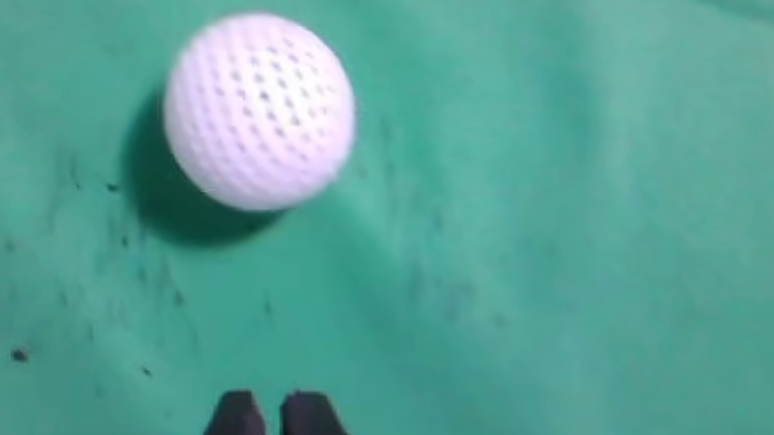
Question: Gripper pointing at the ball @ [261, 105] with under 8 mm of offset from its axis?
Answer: No.

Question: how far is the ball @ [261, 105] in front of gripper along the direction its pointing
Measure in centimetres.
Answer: ~6.9 cm.

